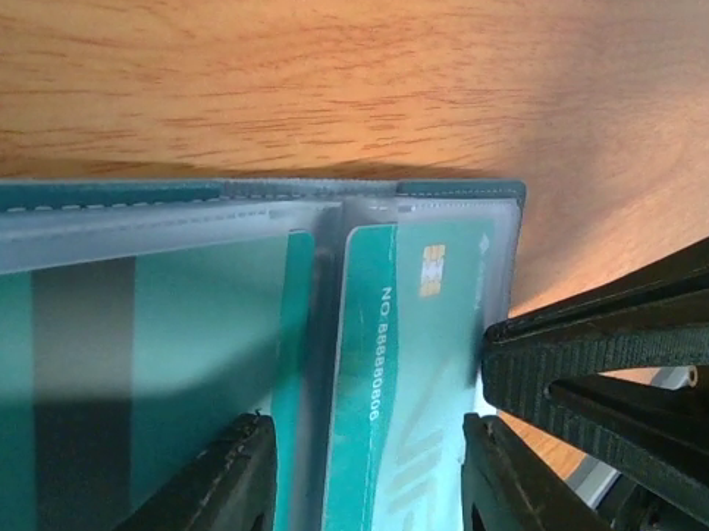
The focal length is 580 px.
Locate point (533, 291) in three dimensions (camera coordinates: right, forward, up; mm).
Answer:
(59, 189, -8)

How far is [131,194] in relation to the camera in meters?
0.076

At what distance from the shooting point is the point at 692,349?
116mm

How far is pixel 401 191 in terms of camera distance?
0.121m

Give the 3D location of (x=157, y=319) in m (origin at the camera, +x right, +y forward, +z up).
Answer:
(-0.026, 0.077, -0.007)

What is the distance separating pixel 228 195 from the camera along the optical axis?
3.49 inches

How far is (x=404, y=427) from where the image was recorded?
0.404 feet

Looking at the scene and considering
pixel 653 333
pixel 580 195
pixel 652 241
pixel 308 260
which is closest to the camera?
pixel 308 260

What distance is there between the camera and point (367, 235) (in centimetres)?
10.3

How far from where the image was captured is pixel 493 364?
0.452 feet

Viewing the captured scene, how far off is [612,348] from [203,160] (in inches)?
3.67

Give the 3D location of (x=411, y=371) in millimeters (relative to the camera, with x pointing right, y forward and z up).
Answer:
(12, 121, -22)

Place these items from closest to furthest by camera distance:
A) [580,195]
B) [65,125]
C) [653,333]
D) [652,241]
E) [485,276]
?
1. [65,125]
2. [653,333]
3. [485,276]
4. [580,195]
5. [652,241]

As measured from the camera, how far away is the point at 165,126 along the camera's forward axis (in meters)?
0.081

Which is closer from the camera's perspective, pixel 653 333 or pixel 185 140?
pixel 185 140

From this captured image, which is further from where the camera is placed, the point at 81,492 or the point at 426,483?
the point at 426,483

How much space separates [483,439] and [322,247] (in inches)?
1.59

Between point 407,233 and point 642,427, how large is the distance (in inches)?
3.11

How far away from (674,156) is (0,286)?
0.966 feet

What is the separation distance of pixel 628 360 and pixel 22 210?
0.115 metres

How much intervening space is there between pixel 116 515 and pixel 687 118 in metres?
0.298

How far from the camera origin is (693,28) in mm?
249

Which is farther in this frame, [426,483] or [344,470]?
[426,483]
